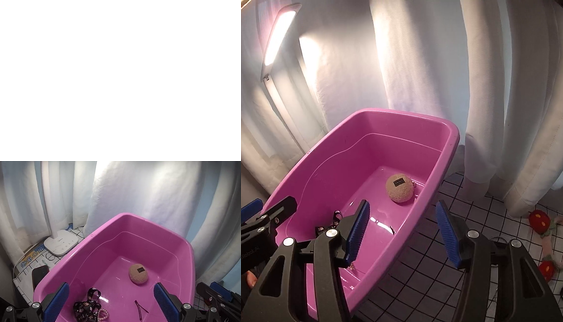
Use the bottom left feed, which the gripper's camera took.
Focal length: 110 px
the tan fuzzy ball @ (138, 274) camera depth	0.348 meters
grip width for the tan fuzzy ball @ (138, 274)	0.062 meters
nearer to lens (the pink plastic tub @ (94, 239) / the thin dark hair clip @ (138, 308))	the pink plastic tub
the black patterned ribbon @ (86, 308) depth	0.237 meters
